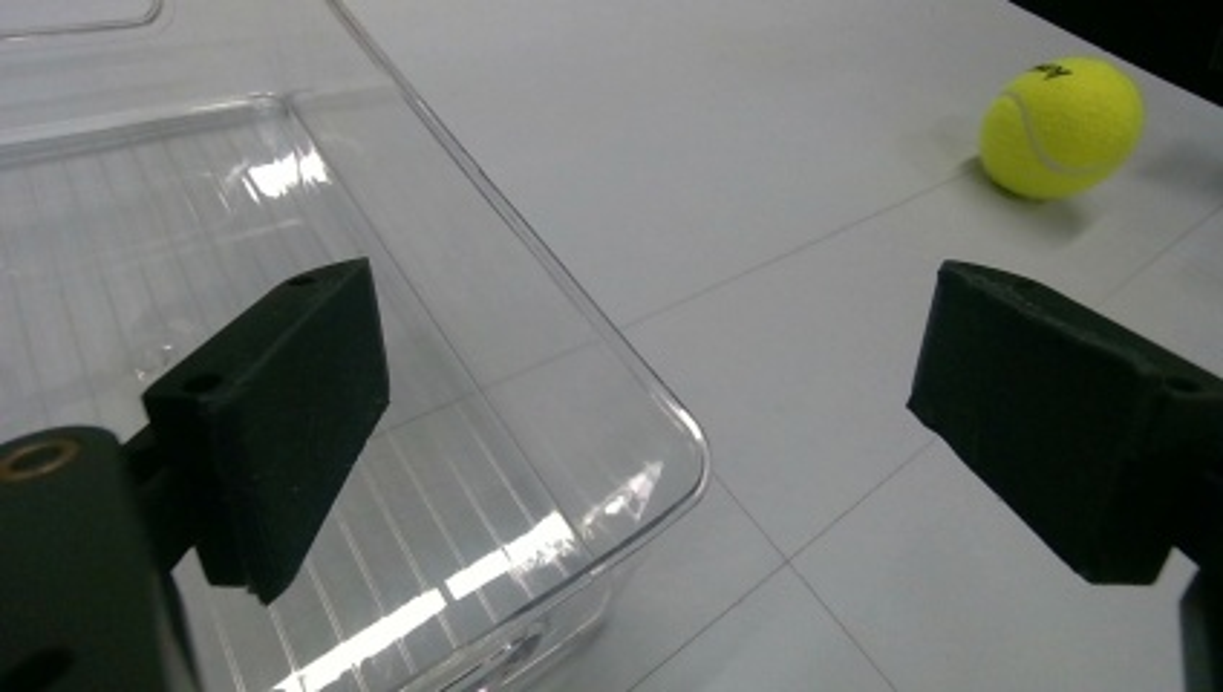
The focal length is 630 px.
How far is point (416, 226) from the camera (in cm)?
22.9
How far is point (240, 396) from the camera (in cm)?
6.4
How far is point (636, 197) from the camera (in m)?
0.266
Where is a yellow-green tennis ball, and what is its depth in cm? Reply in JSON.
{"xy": [1062, 116], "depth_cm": 28.8}
